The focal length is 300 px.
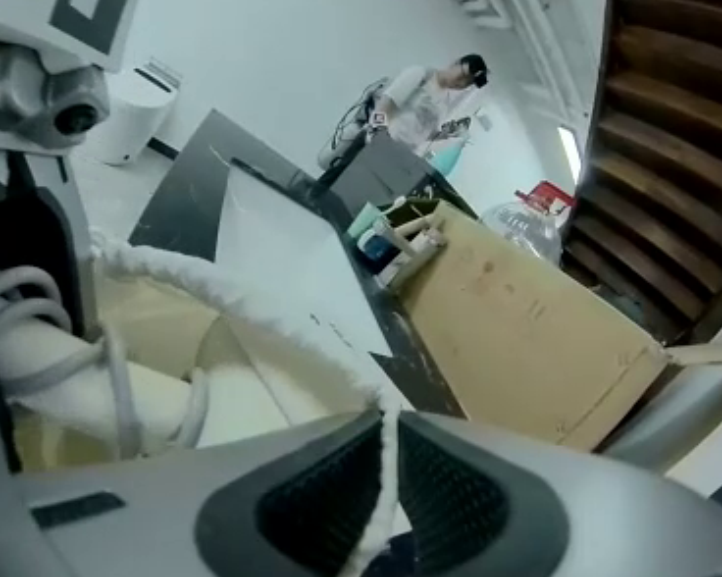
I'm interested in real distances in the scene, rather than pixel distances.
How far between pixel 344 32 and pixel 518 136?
213.1 centimetres

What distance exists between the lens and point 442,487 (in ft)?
0.260

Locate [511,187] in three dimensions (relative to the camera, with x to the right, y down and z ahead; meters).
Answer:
(1.786, -1.198, 3.129)

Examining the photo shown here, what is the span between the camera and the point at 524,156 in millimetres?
2897

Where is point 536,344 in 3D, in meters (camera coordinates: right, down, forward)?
(0.251, 0.085, 0.383)

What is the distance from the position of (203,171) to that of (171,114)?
2.116 metres

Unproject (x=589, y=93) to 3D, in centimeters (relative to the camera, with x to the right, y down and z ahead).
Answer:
(185.6, -158.9, 170.1)

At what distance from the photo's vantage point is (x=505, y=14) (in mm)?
1498

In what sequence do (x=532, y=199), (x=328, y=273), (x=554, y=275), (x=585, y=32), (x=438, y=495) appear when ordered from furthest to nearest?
(x=585, y=32) → (x=532, y=199) → (x=328, y=273) → (x=554, y=275) → (x=438, y=495)

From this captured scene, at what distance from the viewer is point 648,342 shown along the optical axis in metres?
0.259

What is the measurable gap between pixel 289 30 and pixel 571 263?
2.937 metres

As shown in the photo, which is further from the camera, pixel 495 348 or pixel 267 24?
pixel 267 24

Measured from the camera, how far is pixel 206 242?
0.322 metres

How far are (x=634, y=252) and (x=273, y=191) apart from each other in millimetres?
2286

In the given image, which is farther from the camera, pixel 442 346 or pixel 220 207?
pixel 442 346

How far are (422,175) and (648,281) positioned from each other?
71.44 inches

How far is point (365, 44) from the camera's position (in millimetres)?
1852

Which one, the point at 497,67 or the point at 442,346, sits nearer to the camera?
the point at 442,346

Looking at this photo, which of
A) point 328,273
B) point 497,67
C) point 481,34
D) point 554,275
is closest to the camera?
point 554,275

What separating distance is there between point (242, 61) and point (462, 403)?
2.443m

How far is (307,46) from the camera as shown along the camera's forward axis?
177.2cm

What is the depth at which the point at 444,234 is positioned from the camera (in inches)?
23.75

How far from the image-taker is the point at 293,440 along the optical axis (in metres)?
0.085
